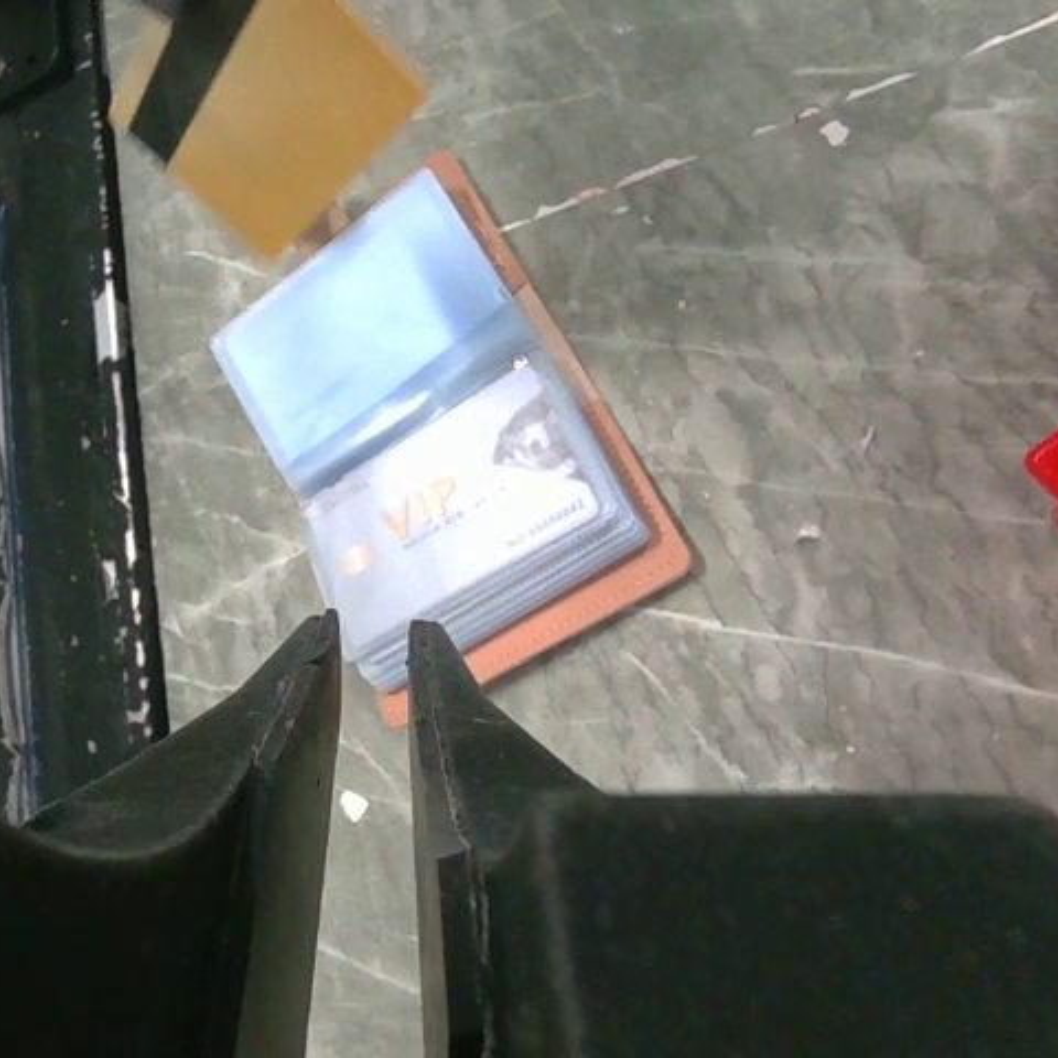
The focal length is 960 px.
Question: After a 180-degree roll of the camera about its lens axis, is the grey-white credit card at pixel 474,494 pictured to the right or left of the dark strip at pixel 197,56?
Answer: Left

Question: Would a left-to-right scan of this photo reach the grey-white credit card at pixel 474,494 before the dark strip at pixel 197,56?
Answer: No

